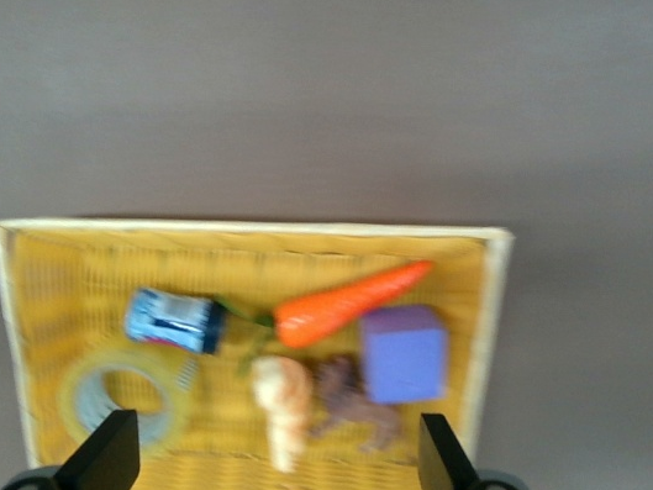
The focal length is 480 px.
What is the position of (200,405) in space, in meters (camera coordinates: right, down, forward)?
(-0.124, 0.158, 0.463)

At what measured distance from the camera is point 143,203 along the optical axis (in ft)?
1.37

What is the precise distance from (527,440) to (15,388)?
514 mm

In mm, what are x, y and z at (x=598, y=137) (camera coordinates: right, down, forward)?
(233, -92, 413)

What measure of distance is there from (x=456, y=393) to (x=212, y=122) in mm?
313

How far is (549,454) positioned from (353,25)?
17.92 inches

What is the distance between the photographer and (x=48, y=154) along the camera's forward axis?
1.327 feet

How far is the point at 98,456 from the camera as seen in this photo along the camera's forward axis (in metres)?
0.12

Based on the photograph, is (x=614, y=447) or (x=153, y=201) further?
(x=614, y=447)

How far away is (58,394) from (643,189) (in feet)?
1.81

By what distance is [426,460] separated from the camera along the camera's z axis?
0.453 feet

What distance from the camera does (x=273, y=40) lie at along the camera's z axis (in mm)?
388

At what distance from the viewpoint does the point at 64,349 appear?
42.3 centimetres

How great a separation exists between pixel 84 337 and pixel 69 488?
14.60 inches

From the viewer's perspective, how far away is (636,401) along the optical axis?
47.6 centimetres

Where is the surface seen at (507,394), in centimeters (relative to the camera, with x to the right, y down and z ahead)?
(17.8, 14.7, 47.1)

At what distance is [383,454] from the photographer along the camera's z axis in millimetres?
477

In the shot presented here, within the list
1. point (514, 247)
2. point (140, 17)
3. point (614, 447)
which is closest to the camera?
point (140, 17)

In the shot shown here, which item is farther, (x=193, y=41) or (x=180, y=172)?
(x=180, y=172)

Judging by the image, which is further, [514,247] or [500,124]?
[514,247]

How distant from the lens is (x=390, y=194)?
421 mm

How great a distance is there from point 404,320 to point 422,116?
0.566 ft

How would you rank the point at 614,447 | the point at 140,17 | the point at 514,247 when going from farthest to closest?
the point at 614,447, the point at 514,247, the point at 140,17
